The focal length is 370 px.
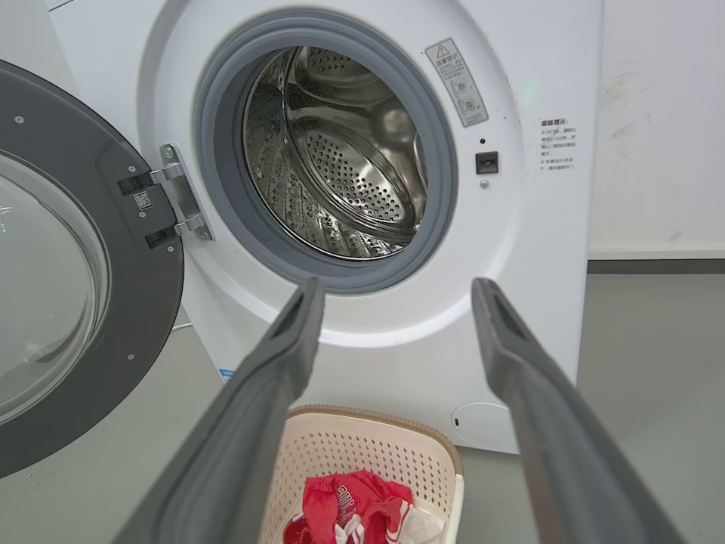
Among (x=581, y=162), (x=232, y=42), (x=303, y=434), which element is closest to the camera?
(x=581, y=162)

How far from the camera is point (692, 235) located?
0.813m

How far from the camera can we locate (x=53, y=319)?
443 millimetres

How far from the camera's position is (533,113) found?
31.5 centimetres

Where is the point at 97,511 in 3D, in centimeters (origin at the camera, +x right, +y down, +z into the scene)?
(-47.3, 42.7, 67.8)

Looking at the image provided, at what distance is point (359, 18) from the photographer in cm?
34.3

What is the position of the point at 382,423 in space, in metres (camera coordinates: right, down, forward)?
(0.028, 0.217, 0.535)

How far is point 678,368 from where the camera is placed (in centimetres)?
64.6

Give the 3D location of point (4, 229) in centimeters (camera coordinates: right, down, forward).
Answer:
(-36.7, -4.4, 39.4)

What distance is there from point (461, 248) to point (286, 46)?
279mm

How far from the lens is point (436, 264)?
1.482 feet

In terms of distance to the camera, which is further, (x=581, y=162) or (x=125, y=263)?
(x=125, y=263)

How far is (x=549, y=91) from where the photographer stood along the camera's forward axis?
302 millimetres

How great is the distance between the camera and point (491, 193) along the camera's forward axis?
382 millimetres

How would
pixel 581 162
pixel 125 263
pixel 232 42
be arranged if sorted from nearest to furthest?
pixel 581 162 < pixel 232 42 < pixel 125 263

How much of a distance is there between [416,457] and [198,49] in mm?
585

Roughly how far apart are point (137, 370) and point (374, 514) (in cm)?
36.1

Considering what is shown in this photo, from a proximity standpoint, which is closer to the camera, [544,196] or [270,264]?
[544,196]

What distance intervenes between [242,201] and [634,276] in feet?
3.103

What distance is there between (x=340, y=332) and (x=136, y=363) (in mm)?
274

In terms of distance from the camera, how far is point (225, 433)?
6.7 cm

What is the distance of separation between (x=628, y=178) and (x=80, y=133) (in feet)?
3.295

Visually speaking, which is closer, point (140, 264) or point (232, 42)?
point (232, 42)
